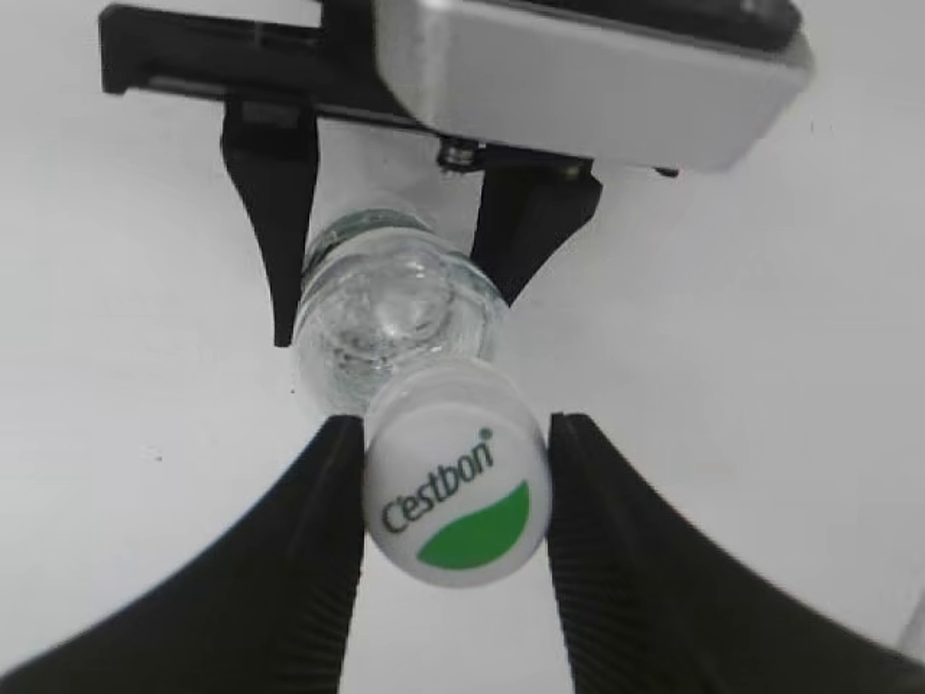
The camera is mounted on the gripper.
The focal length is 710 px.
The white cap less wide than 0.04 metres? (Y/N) Y
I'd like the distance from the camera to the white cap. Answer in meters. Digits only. 0.105
